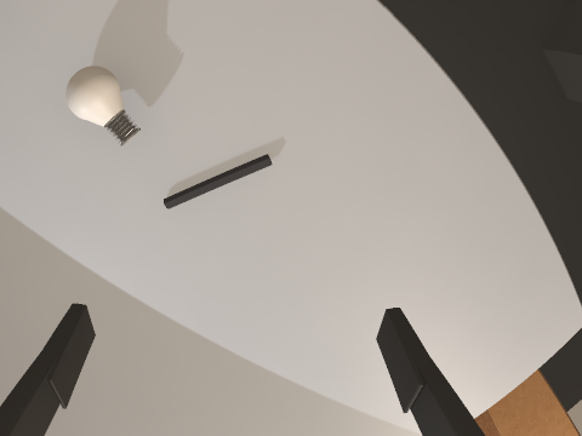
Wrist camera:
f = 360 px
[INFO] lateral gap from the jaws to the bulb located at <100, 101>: 7.9 centimeters left
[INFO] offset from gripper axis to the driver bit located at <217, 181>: 1.3 centimeters left, then 0.0 centimeters up
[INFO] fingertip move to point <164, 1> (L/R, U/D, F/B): 4.5 centimeters left, then 11.8 centimeters up, then 14.3 centimeters forward
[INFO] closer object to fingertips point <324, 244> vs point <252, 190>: Point <252, 190>
